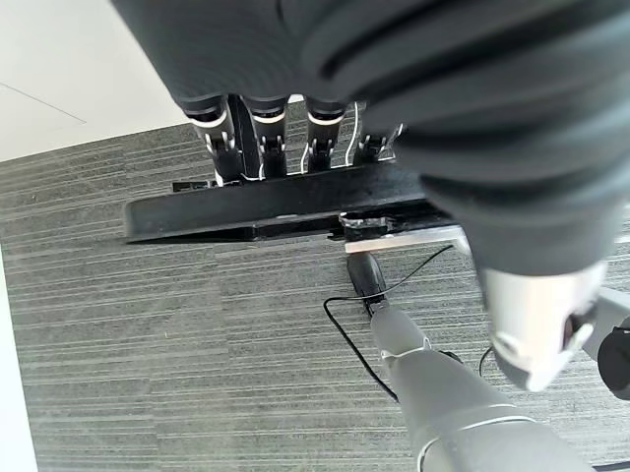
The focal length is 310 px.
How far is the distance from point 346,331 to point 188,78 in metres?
0.693

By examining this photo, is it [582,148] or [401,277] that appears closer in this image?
[582,148]

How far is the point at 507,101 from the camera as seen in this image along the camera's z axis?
68mm

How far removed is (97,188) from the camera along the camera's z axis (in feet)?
2.575

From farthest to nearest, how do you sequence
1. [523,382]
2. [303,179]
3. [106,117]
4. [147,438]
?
[147,438] > [106,117] > [523,382] > [303,179]

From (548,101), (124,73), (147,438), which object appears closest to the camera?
(548,101)

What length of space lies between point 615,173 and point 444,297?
2.161ft

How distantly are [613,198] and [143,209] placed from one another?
0.160 metres

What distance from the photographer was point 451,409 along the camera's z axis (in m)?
0.253

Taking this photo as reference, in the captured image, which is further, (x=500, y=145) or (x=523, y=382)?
(x=523, y=382)

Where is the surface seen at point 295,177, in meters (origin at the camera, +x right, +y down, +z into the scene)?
(-0.010, -0.030, 0.124)

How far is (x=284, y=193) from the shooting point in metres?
0.122

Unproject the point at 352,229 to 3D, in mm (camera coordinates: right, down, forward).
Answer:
(17, -12, 165)

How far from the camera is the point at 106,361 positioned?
2.627 ft

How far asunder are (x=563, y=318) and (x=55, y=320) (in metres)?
1.078

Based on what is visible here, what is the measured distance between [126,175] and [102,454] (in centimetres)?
74.6

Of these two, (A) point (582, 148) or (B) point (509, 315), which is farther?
(B) point (509, 315)

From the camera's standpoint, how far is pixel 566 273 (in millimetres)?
105

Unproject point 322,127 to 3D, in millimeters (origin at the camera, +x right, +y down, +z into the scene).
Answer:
(0, -52, 128)

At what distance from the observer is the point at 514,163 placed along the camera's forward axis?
80 mm

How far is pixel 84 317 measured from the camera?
805 millimetres

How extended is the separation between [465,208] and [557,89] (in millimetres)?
41

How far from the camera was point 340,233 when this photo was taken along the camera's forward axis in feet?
0.742
